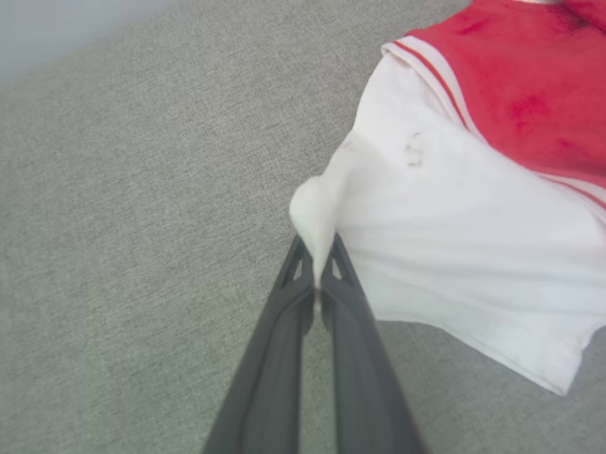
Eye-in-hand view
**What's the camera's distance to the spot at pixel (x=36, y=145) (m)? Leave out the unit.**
0.183

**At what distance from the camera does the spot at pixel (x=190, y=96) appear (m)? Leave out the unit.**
0.175

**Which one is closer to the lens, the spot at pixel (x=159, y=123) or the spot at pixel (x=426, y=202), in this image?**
spot at pixel (x=426, y=202)

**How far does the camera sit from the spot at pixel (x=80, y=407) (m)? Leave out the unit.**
0.138

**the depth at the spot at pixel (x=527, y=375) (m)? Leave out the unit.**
0.116

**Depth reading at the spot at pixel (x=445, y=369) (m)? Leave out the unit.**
0.120

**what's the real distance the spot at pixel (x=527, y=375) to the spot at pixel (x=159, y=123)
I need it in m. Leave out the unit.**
0.213

